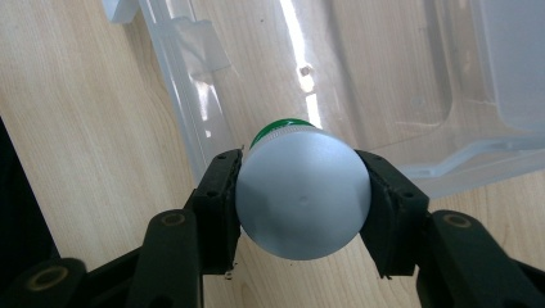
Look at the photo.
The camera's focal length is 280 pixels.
Grasp planning: width of the grey-capped bottle? Answer: Close to 1.6 inches.
How much distance separates the camera from the grey-capped bottle? Answer: Close to 3.2 inches.
